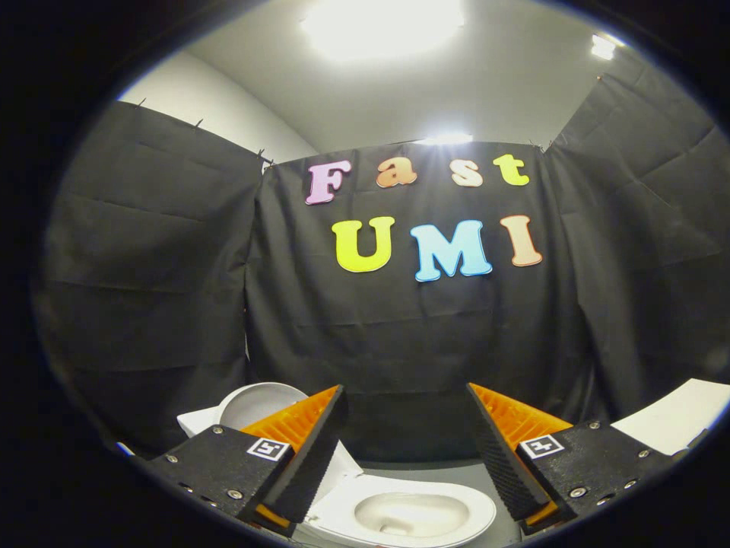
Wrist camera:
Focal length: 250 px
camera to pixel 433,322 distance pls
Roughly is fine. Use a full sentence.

By my estimate, pixel 433,322 is 44 inches from the camera.

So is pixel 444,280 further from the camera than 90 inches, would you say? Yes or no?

no

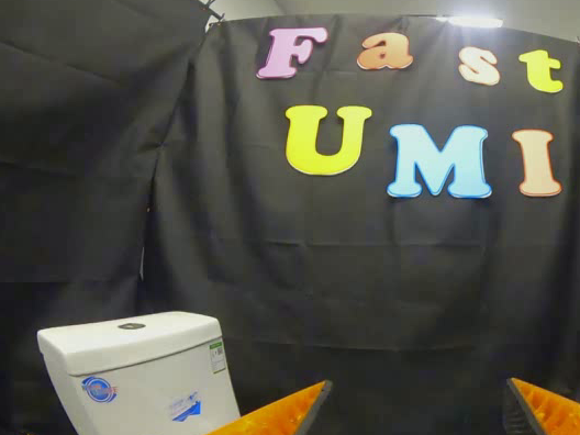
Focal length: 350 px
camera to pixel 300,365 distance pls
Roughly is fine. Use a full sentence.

By my estimate, pixel 300,365 is 48 inches from the camera.

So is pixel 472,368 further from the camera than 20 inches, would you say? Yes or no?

yes

